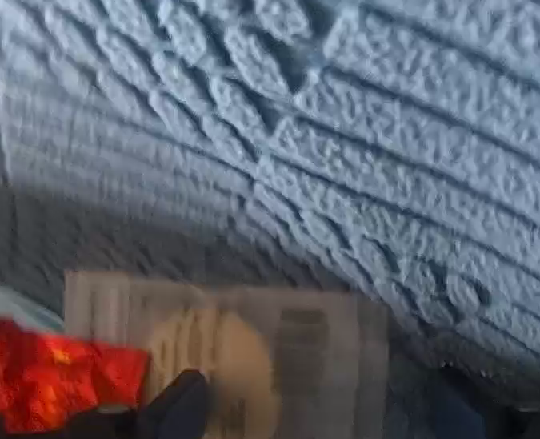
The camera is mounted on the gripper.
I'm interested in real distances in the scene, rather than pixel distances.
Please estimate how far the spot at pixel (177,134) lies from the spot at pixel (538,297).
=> About 8.3cm
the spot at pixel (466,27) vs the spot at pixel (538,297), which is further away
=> The spot at pixel (538,297)
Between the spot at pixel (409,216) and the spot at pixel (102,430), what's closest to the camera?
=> The spot at pixel (102,430)
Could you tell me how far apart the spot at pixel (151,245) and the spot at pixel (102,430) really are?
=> About 7.5cm
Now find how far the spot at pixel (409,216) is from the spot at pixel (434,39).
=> About 4.0cm
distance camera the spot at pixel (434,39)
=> About 8.4cm
